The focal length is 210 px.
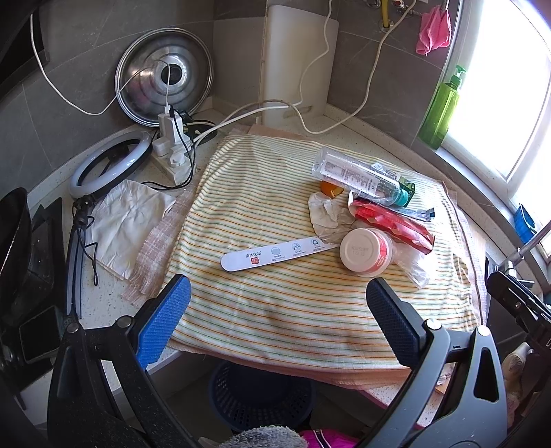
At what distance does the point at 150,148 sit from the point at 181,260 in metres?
0.28

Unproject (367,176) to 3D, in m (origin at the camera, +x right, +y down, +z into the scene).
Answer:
(0.147, -0.068, 0.319)

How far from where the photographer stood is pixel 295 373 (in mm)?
219

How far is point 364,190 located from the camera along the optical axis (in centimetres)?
32.7

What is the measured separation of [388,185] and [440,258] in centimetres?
17.0

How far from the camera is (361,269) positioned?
241 mm

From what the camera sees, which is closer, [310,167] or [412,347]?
[412,347]

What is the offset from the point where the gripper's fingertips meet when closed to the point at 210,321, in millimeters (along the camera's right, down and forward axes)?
(-80, 91, 100)

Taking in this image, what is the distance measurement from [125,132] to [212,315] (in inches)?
21.30

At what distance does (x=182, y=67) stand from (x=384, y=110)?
58.2cm

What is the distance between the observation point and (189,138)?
0.39 meters

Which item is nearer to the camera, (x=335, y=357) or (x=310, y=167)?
(x=335, y=357)

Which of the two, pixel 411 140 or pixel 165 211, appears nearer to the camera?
pixel 165 211

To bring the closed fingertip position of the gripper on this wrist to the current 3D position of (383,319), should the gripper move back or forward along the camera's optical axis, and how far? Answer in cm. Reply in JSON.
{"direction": "back", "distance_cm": 4.7}

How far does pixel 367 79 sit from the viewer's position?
0.49 metres

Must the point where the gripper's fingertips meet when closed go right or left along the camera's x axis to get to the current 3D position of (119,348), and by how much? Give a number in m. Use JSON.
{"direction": "left", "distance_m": 0.055}

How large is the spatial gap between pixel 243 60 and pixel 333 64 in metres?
0.29

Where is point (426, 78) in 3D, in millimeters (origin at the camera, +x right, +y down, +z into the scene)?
(395, -367, 359)

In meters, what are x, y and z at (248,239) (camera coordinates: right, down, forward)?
(-0.042, 0.030, 0.310)

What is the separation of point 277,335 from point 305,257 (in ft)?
0.39

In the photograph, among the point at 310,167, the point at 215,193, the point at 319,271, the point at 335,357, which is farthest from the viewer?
the point at 310,167

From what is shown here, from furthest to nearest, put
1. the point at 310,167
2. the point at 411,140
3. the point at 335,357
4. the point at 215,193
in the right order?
the point at 411,140 → the point at 310,167 → the point at 215,193 → the point at 335,357

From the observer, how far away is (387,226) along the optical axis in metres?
0.27

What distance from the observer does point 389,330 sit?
76mm

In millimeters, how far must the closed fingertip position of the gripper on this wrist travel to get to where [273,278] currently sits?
149

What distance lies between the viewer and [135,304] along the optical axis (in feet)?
0.76

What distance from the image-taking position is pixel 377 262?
9.29 inches
